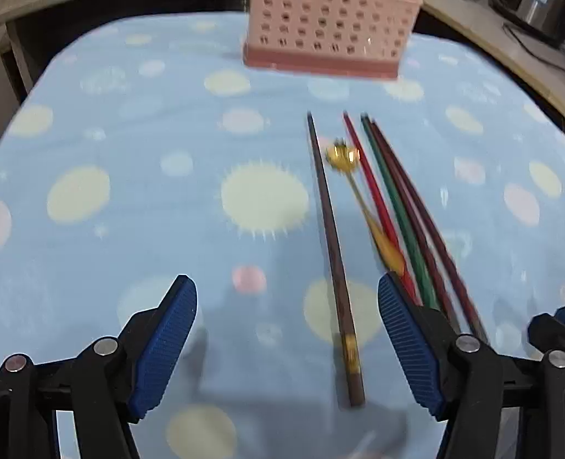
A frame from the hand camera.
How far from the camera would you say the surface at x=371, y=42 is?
0.31 m
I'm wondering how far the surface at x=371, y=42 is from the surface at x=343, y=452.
0.36 m
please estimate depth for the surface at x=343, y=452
0.15 m
